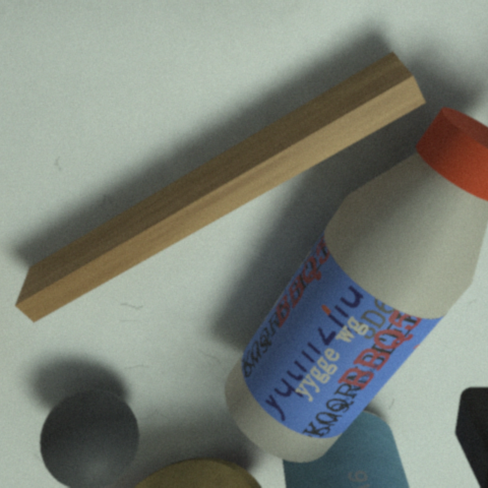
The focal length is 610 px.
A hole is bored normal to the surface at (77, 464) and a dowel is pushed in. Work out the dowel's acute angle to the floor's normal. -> 24 deg
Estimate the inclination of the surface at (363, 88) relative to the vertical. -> 0 deg
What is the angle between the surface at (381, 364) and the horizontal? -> 14 deg
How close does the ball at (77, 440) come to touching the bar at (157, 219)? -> 0.05 m
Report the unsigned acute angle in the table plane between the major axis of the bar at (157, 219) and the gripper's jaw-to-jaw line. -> 31 deg
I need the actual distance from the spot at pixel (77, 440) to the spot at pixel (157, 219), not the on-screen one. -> 0.10 m
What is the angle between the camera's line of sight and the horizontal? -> 55 deg
